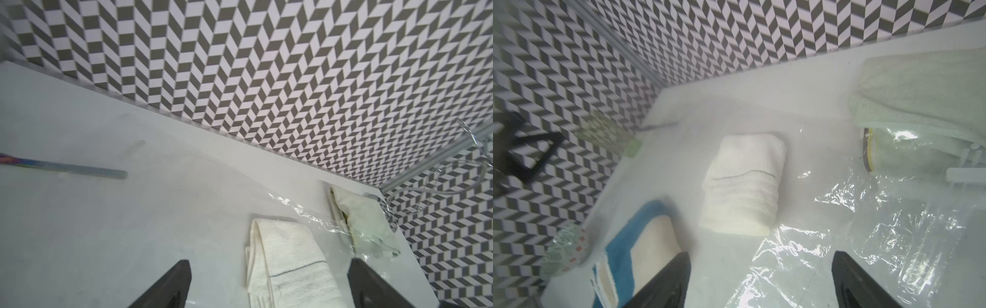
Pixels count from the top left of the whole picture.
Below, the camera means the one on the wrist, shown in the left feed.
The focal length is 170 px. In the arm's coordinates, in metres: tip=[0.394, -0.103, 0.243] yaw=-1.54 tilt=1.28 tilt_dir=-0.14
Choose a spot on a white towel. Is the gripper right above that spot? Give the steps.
White towel: pixel (288, 263)
Spot straight below the gripper: (172, 304)
Gap right in the picture ≈ 0.204 m
Gap up in the picture ≈ 0.068 m
Picture right, in the arm's axes = (cos(yaw), sin(yaw)) = (cos(-1.54), sin(-1.54)) = (0.031, -1.000)
Picture up, in the arm's axes = (-sin(yaw), cos(yaw)) = (1.000, 0.031)
Move = gap right × picture right + gap up × picture up = 0.204 × (0.031, -1.000) + 0.068 × (1.000, 0.031) = (0.074, -0.202) m
Goal = tip + move = (0.394, -0.103) + (0.074, -0.202) = (0.468, -0.305) m
Distance to move = √(0.074² + (-0.202)²) = 0.215 m
Lined up (within 0.02 m)? 0.215 ≥ 0.02, so no
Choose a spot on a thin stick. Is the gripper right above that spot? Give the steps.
Thin stick: pixel (67, 168)
Spot straight below the gripper: (172, 304)
Gap right in the picture ≈ -0.208 m
Gap up in the picture ≈ 0.151 m
Picture right, in the arm's axes = (cos(yaw), sin(yaw)) = (cos(-1.54), sin(-1.54)) = (0.031, -1.000)
Picture up, in the arm's axes = (-sin(yaw), cos(yaw)) = (1.000, 0.031)
Move = gap right × picture right + gap up × picture up = -0.208 × (0.031, -1.000) + 0.151 × (1.000, 0.031) = (0.145, 0.213) m
Goal = tip + move = (0.394, -0.103) + (0.145, 0.213) = (0.539, 0.110) m
Distance to move = √(0.145² + 0.213²) = 0.258 m
Lined up (within 0.02 m)? 0.258 ≥ 0.02, so no
